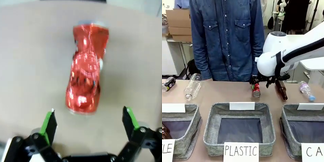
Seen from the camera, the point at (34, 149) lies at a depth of 4 in.
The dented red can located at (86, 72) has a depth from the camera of 7 in.
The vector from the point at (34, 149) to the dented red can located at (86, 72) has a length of 4 in.
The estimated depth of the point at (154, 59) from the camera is 8 in.
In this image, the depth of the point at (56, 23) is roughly 8 in.
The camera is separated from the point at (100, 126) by 9 in.
